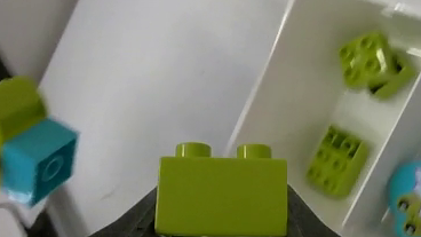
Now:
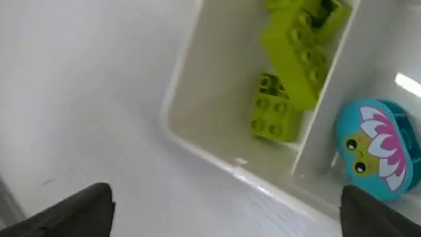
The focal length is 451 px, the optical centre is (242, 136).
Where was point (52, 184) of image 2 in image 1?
[111, 199]
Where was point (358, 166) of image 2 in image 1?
[408, 227]
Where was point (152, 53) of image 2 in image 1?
[219, 88]
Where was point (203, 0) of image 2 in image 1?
[274, 53]
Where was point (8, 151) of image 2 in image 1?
[76, 162]
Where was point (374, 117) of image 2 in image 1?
out of view
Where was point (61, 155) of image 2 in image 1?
[123, 172]
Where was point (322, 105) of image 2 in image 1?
[378, 164]
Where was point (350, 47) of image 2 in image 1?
[412, 111]
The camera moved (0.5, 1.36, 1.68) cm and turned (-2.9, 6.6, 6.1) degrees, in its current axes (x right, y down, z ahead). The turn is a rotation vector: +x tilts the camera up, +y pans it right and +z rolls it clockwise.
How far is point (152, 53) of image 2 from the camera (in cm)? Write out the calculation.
Same point in image 1: (219, 88)
Lens distortion: small
Without the rotation = (219, 88) rotated by (2.9, -6.6, -6.1) degrees = (160, 70)
Shift in y = 70 − 53 = 17 px
Pixels from centre = 70 − 136 = -66 px
Depth = (focal length × move down − pixels from centre × move ahead) ÷ shift = (451 × 1.36 − (-66) × 1.68) ÷ 17 = (613.36 − (-110.88)) ÷ 17 = 724.24 ÷ 17 = 42.6 cm
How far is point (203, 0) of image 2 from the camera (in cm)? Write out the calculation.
Same point in image 1: (274, 53)
Lens distortion: small
Without the rotation = (274, 53) rotated by (2.9, -6.6, -6.1) degrees = (212, 29)
Shift in y = 29 − 0 = 29 px
Pixels from centre = 29 − 136 = -107 px
Depth = (focal length × move down − pixels from centre × move ahead) ÷ shift = (451 × 1.36 − (-107) × 1.68) ÷ 29 = (613.36 − (-179.76)) ÷ 29 = 793.12 ÷ 29 = 27.3 cm
